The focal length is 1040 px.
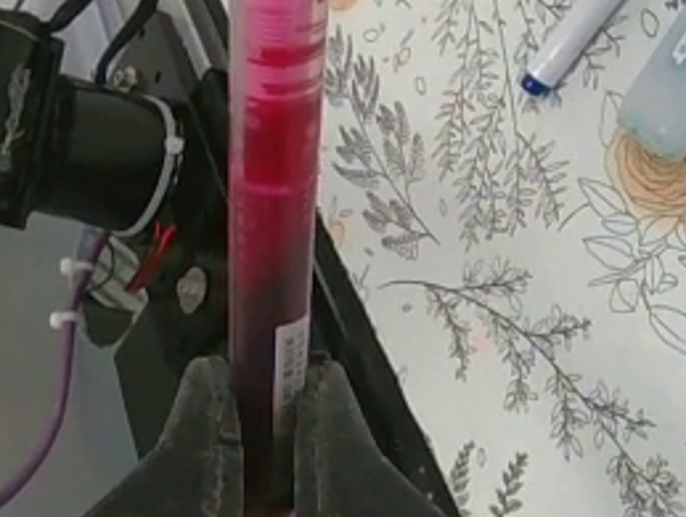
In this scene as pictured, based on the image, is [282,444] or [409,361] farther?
[409,361]

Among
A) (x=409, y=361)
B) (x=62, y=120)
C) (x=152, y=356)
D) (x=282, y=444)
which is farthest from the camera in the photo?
(x=152, y=356)

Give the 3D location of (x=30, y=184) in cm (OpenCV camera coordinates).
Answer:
(-12.7, -3.0, 41.7)

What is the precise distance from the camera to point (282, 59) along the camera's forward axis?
0.338 ft

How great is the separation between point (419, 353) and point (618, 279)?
75mm

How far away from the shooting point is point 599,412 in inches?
10.51

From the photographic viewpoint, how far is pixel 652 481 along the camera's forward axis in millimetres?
251

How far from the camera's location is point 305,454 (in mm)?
106

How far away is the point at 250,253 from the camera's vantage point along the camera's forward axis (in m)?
0.12

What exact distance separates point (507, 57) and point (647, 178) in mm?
71

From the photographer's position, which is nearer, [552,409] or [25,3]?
[552,409]

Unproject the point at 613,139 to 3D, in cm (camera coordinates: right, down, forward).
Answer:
(7.2, -3.2, 28.2)

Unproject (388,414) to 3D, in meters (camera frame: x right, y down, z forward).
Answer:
(0.014, 0.050, 0.333)

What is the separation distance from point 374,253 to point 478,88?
6.5cm

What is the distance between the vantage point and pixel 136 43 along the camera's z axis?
530mm

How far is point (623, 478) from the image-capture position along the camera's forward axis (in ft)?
0.84

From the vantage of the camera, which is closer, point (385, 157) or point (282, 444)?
point (282, 444)

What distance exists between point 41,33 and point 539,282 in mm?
235

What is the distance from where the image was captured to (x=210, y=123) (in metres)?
0.46

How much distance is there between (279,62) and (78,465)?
17.10 inches

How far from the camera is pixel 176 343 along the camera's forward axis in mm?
437

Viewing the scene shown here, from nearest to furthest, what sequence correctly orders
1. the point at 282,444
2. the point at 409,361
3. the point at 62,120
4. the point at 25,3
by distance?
the point at 282,444
the point at 409,361
the point at 62,120
the point at 25,3

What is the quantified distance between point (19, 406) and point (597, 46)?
405 mm
